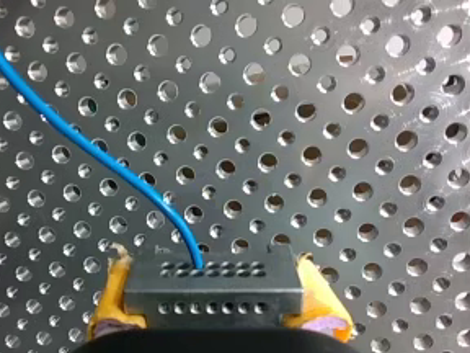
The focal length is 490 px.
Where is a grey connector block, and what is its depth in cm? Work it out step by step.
Position in the image: (237, 294)
Edges: (125, 294), (300, 285)
Size in the image = sqrt((300 - 125)^2 + (294 - 285)^2) = 175 px
Actual size ≈ 4.2 cm
Depth = focal length * actual size / size in the image = 490 * 4.2 / 175 = 11.8 cm
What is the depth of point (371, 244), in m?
0.232
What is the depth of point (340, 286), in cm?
24.0
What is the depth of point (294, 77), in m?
0.215
